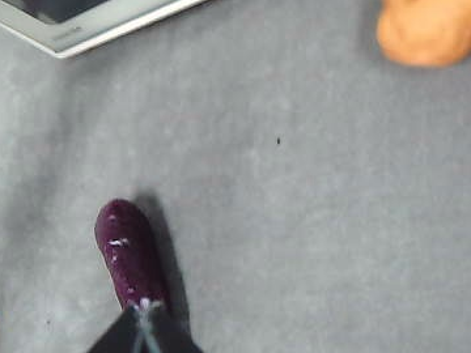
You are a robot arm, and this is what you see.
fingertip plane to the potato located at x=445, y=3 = 9.5 in.
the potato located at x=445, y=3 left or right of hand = Right.
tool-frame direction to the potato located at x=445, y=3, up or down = Up.
